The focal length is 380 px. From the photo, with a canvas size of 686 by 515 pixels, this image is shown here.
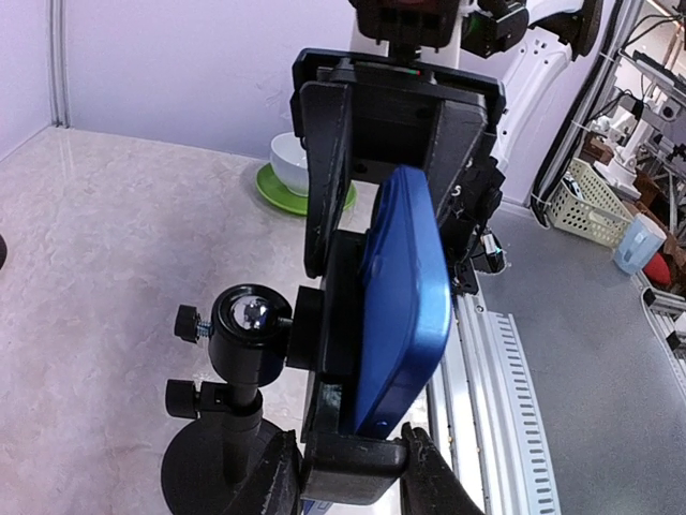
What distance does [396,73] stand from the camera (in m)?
0.151

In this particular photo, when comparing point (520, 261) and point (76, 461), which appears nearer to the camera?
point (76, 461)

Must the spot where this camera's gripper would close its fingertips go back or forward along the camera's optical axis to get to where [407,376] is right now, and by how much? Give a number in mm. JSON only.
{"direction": "back", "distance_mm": 28}

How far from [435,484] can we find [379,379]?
2.5 cm

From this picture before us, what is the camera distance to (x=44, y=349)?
27.1 centimetres

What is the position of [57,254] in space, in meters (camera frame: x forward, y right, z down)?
(0.355, -0.336, -0.004)

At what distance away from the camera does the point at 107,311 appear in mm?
325

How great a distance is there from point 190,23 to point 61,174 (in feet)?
1.078

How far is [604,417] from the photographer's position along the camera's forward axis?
1.170 feet

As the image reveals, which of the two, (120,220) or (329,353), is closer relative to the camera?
(329,353)

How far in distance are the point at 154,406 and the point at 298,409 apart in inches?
4.88

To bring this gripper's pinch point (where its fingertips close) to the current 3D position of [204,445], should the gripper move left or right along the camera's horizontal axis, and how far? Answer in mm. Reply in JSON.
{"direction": "left", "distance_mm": 109}

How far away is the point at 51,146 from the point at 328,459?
2.346ft

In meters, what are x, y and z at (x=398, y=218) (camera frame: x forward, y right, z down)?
(0.089, 0.013, -0.009)

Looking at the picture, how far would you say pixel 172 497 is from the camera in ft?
0.707

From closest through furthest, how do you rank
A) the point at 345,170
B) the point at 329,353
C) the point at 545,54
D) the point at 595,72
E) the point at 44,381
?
the point at 329,353 < the point at 345,170 < the point at 44,381 < the point at 545,54 < the point at 595,72

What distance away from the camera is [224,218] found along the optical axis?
1.557 ft

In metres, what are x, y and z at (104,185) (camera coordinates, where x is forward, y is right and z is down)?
(0.468, -0.348, -0.106)

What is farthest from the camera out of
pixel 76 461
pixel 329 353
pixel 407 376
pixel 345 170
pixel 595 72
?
pixel 595 72

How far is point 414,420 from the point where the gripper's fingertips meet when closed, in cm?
25.5

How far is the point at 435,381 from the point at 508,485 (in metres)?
0.130

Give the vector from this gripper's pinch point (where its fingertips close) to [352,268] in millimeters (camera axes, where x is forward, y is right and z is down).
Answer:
(18, 1, -48)

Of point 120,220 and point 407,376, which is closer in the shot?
point 407,376

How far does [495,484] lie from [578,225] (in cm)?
57.9

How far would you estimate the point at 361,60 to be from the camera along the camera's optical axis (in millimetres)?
157

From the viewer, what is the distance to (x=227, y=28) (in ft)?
1.756

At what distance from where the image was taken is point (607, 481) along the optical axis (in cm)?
29.2
